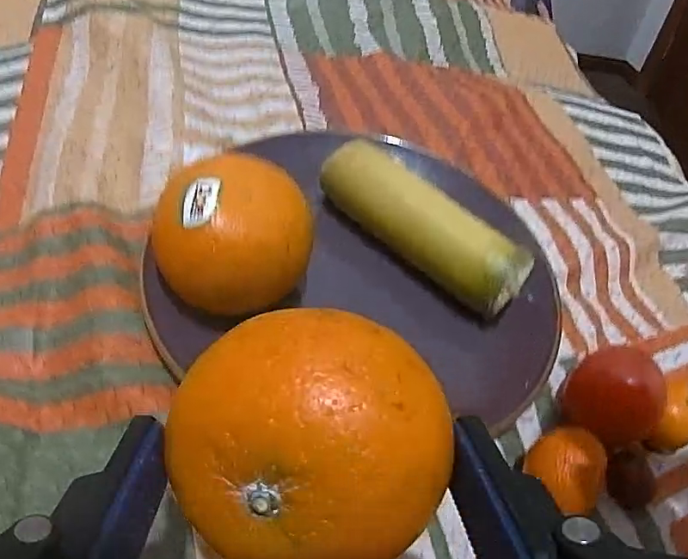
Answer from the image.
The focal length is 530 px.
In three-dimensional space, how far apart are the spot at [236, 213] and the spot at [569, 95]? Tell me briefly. About 14.2 inches.
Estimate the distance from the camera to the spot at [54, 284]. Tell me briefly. Roughly 8.3 inches.
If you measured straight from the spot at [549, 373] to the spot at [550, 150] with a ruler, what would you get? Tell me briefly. 7.7 inches
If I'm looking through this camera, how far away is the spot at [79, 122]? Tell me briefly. Looks like 10.9 inches.
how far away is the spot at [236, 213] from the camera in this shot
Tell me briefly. Maybe 7.5 inches.
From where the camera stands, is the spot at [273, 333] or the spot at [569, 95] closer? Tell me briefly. It looks like the spot at [273, 333] is nearer.
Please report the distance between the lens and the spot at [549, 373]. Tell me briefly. Around 8.3 inches.
